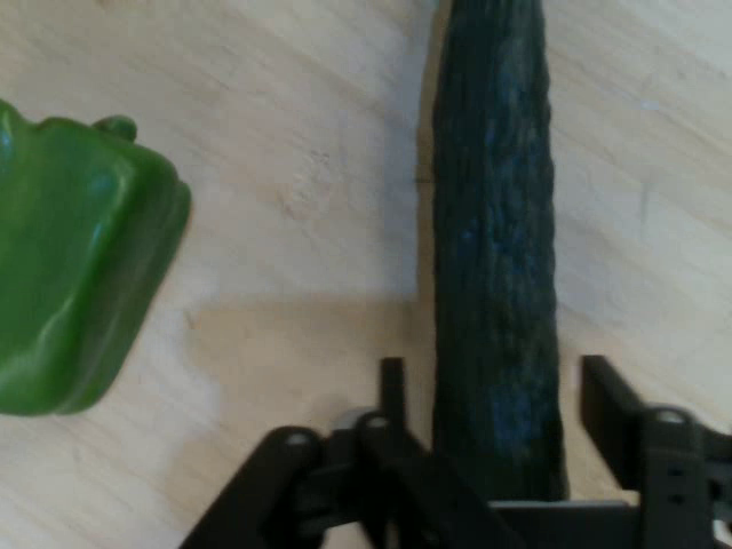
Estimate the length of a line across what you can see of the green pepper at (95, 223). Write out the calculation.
Actual span ≈ 8.3 cm
Edge pixels: (95, 124), (95, 403)
Apparent span = 403 − 124 = 279 px
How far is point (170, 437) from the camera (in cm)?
21.4
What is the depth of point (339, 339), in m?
0.217
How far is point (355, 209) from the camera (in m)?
0.222
